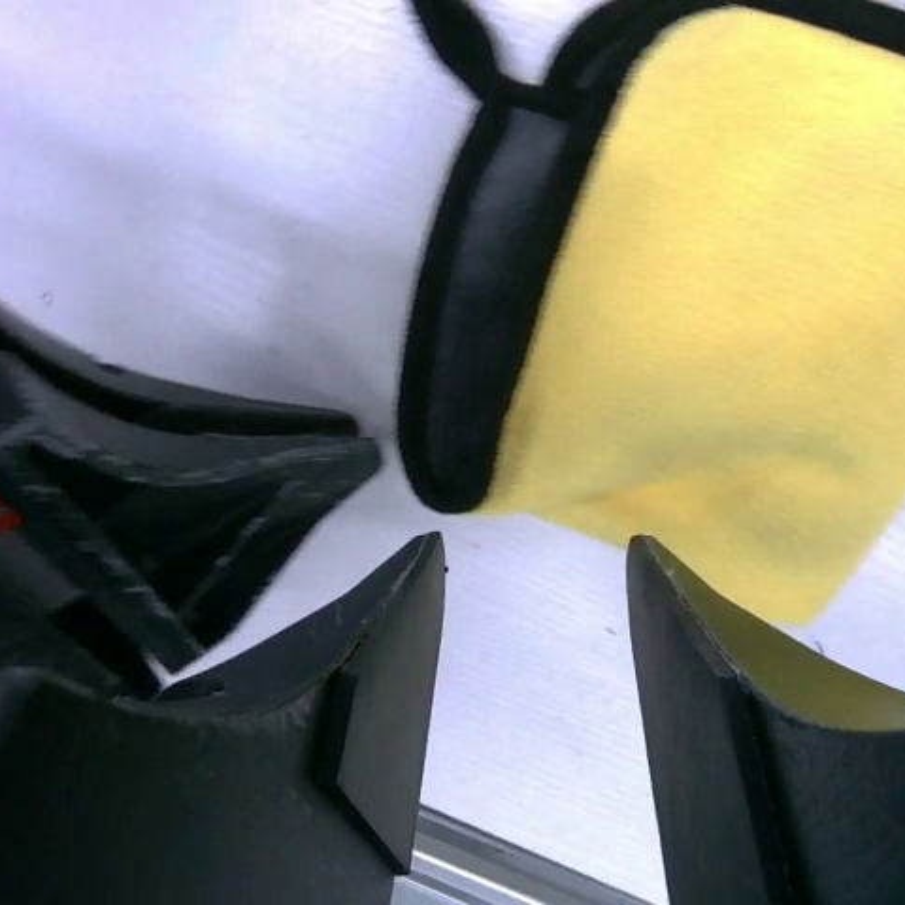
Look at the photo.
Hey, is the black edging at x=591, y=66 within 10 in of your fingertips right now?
Yep.

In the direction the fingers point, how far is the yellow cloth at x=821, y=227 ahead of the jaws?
9.3 cm.

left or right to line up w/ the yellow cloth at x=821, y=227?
Right.

